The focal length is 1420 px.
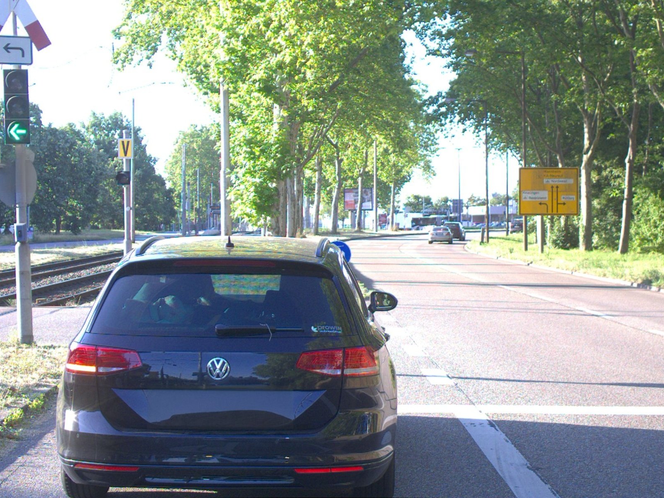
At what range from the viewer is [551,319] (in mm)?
23760

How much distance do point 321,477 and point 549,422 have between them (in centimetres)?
482

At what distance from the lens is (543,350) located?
17.7 metres

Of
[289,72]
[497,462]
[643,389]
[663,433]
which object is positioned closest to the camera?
[497,462]

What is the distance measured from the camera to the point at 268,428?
21.9ft

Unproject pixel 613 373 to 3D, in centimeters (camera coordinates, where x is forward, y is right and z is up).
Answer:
(1498, 295, -130)

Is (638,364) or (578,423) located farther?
(638,364)

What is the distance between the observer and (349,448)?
666cm

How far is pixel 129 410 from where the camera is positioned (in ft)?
22.1

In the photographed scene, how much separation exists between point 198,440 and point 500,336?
44.4 ft

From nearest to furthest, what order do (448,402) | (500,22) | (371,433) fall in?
(371,433), (448,402), (500,22)

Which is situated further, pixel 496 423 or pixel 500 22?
pixel 500 22

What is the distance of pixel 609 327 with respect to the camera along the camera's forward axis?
21890 mm

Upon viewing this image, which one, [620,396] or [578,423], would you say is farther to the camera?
[620,396]

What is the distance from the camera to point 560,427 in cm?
1088

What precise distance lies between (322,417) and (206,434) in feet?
1.81

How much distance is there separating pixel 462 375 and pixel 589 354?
10.4 feet

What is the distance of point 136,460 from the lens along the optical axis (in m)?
6.67

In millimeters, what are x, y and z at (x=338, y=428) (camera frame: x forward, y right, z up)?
(6719, 32, -842)

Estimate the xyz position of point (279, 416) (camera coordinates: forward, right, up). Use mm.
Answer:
(6585, -244, -772)

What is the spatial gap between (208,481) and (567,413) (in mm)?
5574

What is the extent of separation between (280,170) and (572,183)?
1173 inches

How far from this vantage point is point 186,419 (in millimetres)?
6679
